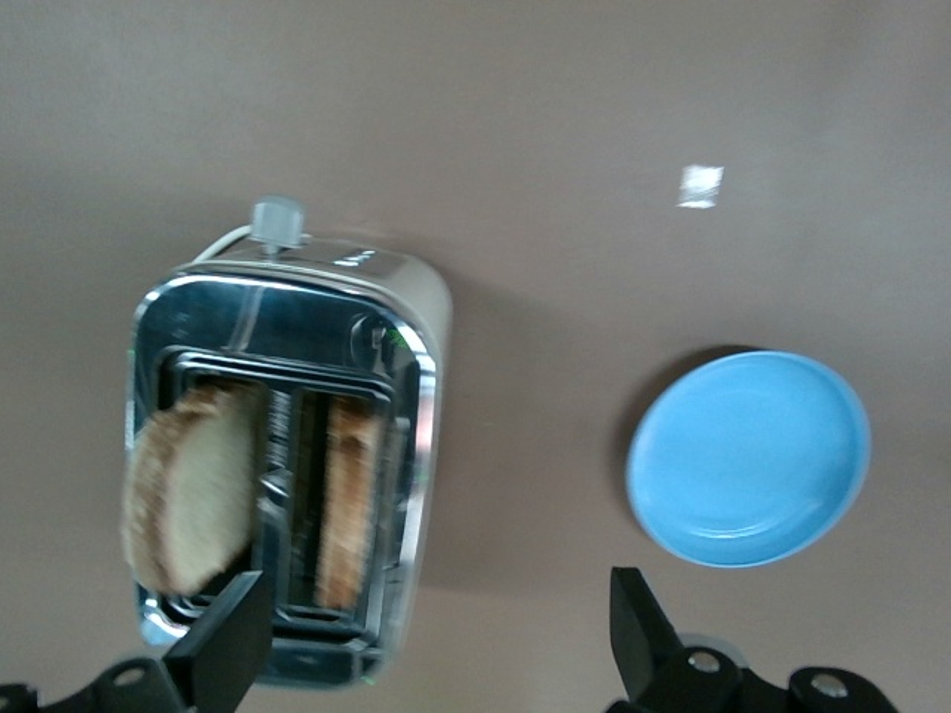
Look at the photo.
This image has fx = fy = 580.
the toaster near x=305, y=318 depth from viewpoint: 0.27m
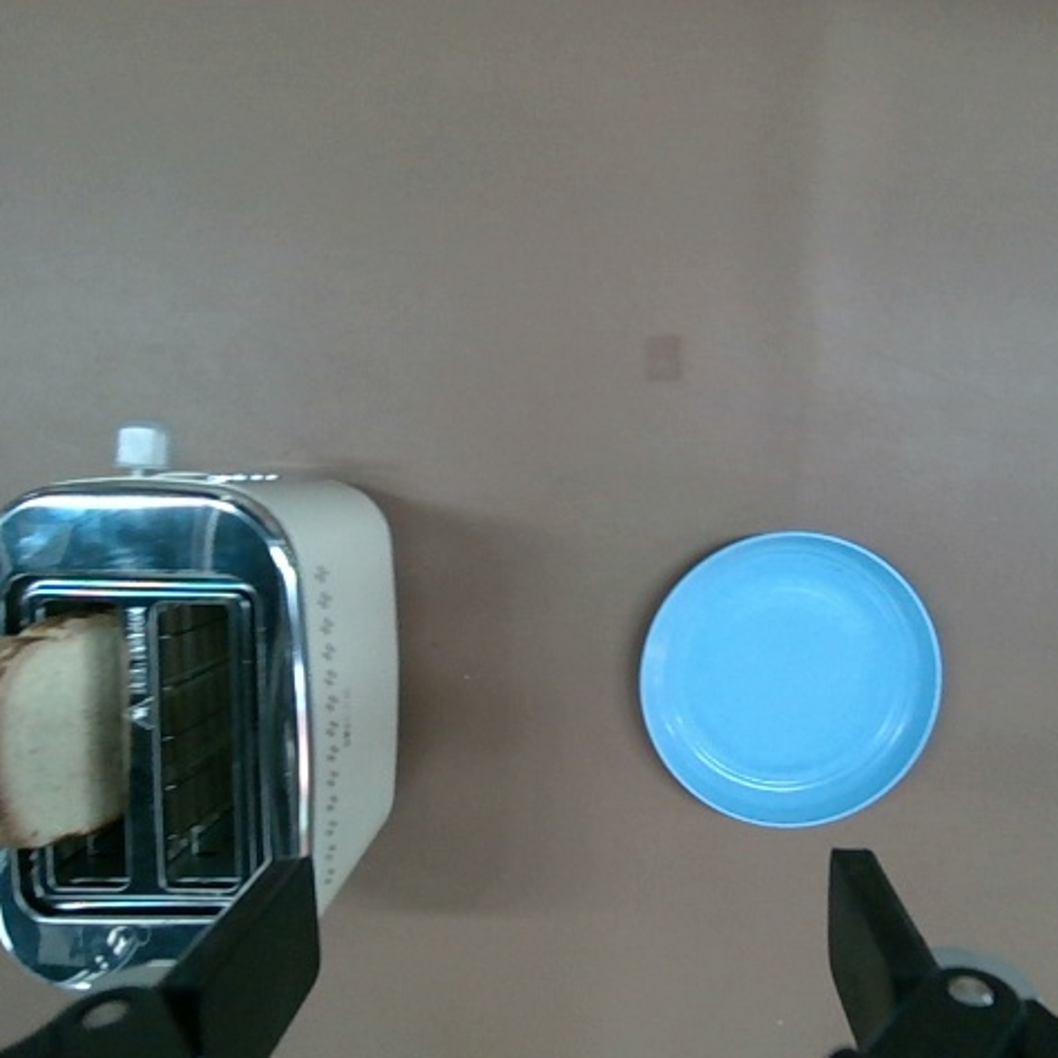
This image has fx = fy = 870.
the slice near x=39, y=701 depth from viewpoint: 0.37m
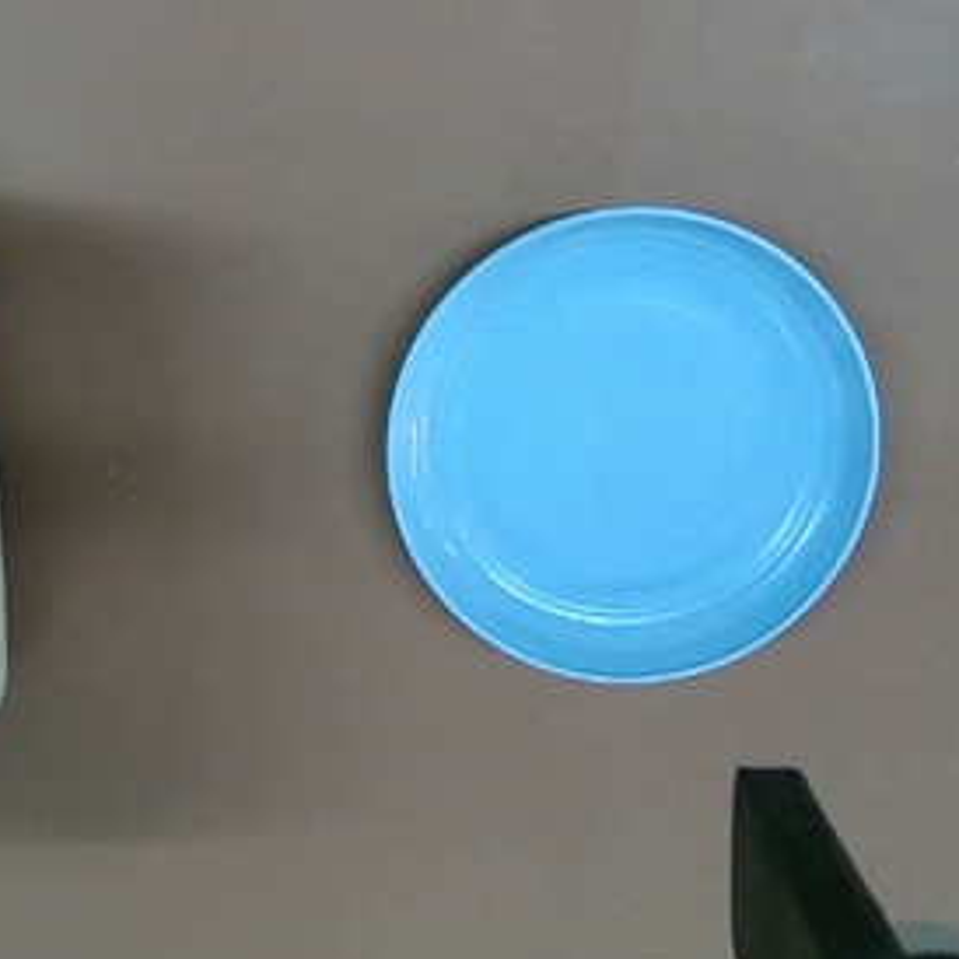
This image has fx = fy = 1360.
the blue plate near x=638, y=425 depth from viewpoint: 0.56m
